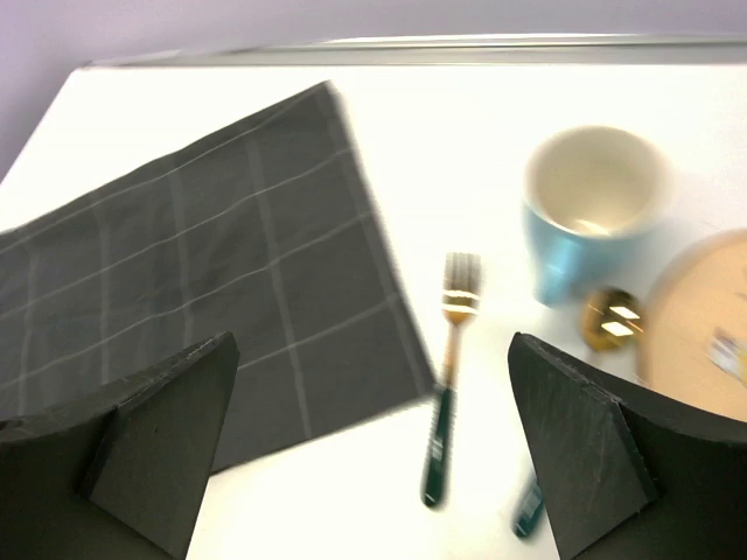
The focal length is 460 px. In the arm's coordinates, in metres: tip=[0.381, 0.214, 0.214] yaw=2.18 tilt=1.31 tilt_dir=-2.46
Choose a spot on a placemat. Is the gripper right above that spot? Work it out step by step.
Placemat: pixel (245, 233)
Where the gripper would land: (450, 427)
Gap right in the image ≈ -0.191 m
Gap up in the image ≈ 0.192 m
Image right, in the arm's axes = (cos(yaw), sin(yaw)) = (cos(2.18), sin(2.18)) = (-0.572, 0.820)
Image up, in the arm's axes = (-sin(yaw), cos(yaw)) = (-0.820, -0.572)
Move = gap right × image right + gap up × image up = -0.191 × (-0.572, 0.820) + 0.192 × (-0.820, -0.572) = (-0.048, -0.266) m
New position = tip + move = (0.381, 0.214) + (-0.048, -0.266) = (0.333, -0.052) m
Length of the move = √((-0.048)² + (-0.266)²) = 0.270 m
Lined up (within 0.02 m)? 0.270 ≥ 0.02, so no
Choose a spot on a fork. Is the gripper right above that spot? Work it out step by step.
Fork: pixel (462, 265)
Where the gripper would land: (450, 427)
Gap right in the image ≈ 0.019 m
Gap up in the image ≈ 0.130 m
Image right, in the arm's axes = (cos(yaw), sin(yaw)) = (cos(2.18), sin(2.18)) = (-0.572, 0.820)
Image up, in the arm's axes = (-sin(yaw), cos(yaw)) = (-0.820, -0.572)
Move = gap right × image right + gap up × image up = 0.019 × (-0.572, 0.820) + 0.130 × (-0.820, -0.572) = (-0.117, -0.059) m
New position = tip + move = (0.381, 0.214) + (-0.117, -0.059) = (0.264, 0.155) m
Length of the move = √((-0.117)² + (-0.059)²) = 0.131 m
Lined up (within 0.02 m)? 0.131 ≥ 0.02, so no
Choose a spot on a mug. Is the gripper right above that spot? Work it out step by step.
Mug: pixel (595, 177)
Where the gripper would land: (450, 427)
Gap right in the image ≈ 0.112 m
Gap up in the image ≈ 0.138 m
Image right, in the arm's axes = (cos(yaw), sin(yaw)) = (cos(2.18), sin(2.18)) = (-0.572, 0.820)
Image up, in the arm's axes = (-sin(yaw), cos(yaw)) = (-0.820, -0.572)
Move = gap right × image right + gap up × image up = 0.112 × (-0.572, 0.820) + 0.138 × (-0.820, -0.572) = (-0.177, 0.013) m
New position = tip + move = (0.381, 0.214) + (-0.177, 0.013) = (0.204, 0.227) m
Length of the move = √((-0.177)² + 0.013²) = 0.177 m
Lined up (within 0.02 m)? 0.177 ≥ 0.02, so no
